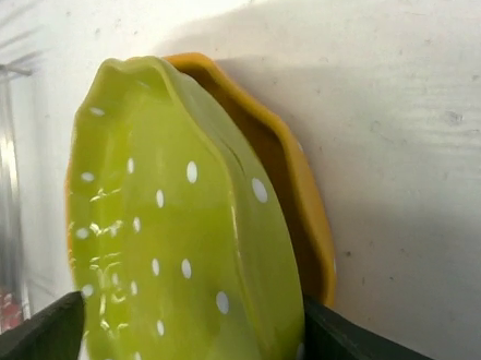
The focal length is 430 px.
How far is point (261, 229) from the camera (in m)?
0.115
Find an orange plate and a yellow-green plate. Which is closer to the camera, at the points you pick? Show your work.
Orange plate: at (308, 213), depth ~ 14.2 cm
Yellow-green plate: at (175, 289), depth ~ 19.2 cm
Comparison: 14.2 < 19.2
Closer to the camera: orange plate
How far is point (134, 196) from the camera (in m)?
0.216
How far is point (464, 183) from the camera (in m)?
0.125
